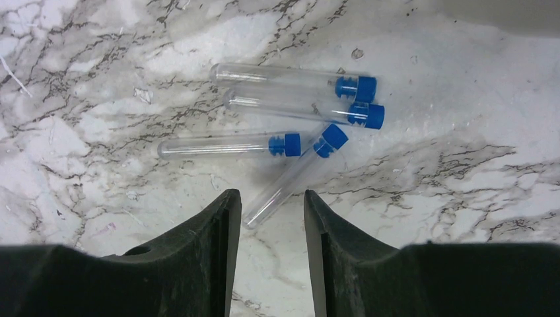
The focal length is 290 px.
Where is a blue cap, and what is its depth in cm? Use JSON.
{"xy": [333, 139], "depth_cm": 15.6}
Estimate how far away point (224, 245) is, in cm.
11.0
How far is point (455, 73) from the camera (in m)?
0.144
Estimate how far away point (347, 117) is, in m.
0.154
